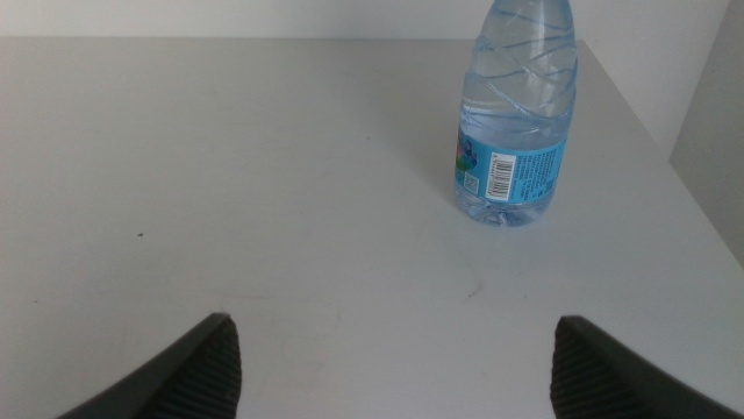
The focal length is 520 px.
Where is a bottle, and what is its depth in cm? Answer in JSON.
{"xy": [520, 77], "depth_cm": 28.7}
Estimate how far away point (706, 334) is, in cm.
28.1
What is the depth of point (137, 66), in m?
0.541
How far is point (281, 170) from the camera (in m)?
0.402
